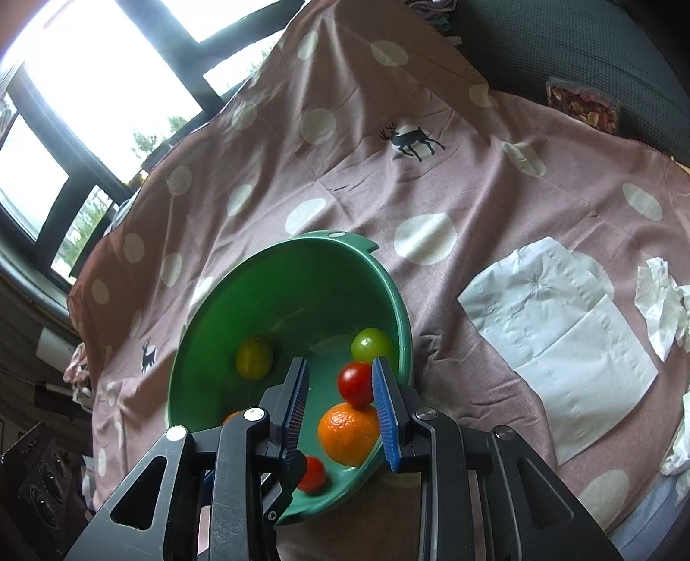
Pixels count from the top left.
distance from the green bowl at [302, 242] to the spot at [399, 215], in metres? 0.128 metres
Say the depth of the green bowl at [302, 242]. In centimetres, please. 19.9 centimetres
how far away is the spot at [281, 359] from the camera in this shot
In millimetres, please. 242 millimetres
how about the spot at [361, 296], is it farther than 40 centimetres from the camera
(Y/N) N
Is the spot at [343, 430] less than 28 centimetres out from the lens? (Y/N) Y
